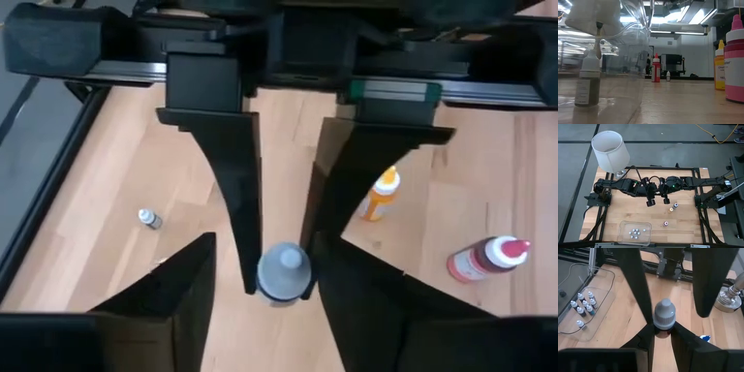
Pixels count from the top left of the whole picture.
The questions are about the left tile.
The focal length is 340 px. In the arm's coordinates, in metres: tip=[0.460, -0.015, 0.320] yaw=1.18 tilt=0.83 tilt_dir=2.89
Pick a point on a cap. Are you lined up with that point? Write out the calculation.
Cap: at (282, 271)
Going straight down, the gripper lands at: (269, 247)
Offset right in the picture: about 0.004 m
Offset up in the picture: about -0.008 m
Picture right, in the arm's axes = (cos(yaw), sin(yaw)) = (cos(1.18), sin(1.18)) = (0.381, 0.925)
Picture up, in the arm's axes = (-sin(yaw), cos(yaw)) = (-0.925, 0.381)
Move = offset right * picture right + offset up * picture up = 0.004 * (0.381, 0.925) + (-0.008) * (-0.925, 0.381) = (0.009, 0.001) m
Goal = tip + move = (0.460, -0.015) + (0.009, 0.001) = (0.469, -0.014) m
Distance to move = sqrt(0.009^2 + 0.001^2) = 0.009 m
Lined up (within 0.02 m)? 0.009 < 0.02, so yes
